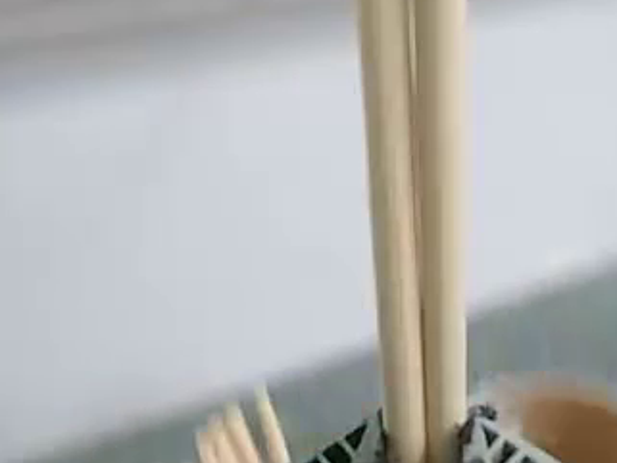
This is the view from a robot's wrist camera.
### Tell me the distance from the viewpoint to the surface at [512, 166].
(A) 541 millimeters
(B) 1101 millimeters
A

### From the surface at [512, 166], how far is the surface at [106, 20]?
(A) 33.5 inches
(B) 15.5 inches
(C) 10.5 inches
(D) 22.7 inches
C

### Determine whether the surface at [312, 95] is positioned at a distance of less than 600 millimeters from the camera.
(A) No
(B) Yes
B

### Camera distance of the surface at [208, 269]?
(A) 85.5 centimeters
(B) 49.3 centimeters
B

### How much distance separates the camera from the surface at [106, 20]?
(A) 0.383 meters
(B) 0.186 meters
A

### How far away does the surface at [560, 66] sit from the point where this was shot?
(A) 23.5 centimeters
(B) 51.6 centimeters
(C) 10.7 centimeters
B

